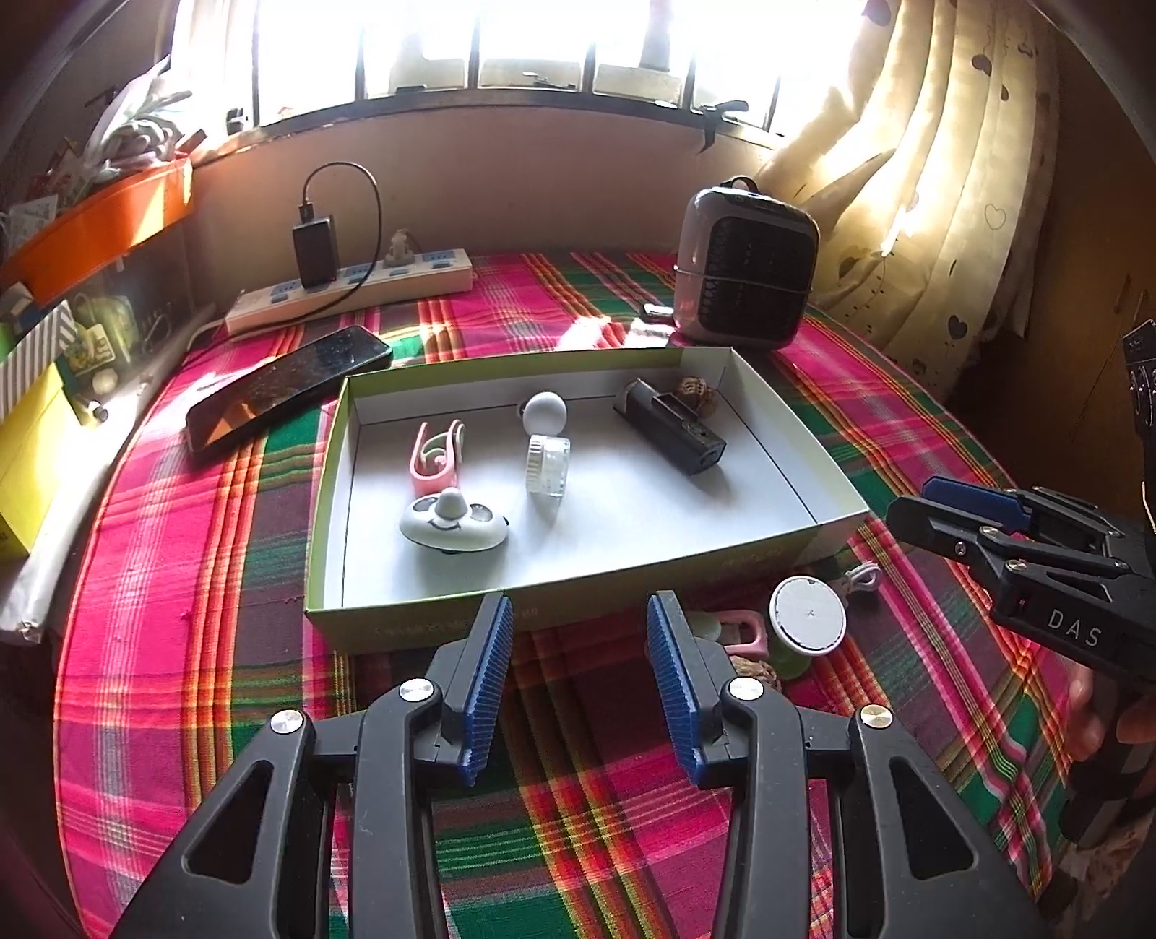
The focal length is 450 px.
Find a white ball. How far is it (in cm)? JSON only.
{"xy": [543, 415], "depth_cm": 22.8}
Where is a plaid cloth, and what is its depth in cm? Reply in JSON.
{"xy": [584, 829], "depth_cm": 11.7}
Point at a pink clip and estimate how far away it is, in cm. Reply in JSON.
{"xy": [435, 458], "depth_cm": 20.9}
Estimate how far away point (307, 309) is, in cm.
33.6
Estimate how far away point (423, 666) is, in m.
0.152
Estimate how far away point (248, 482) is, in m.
0.204
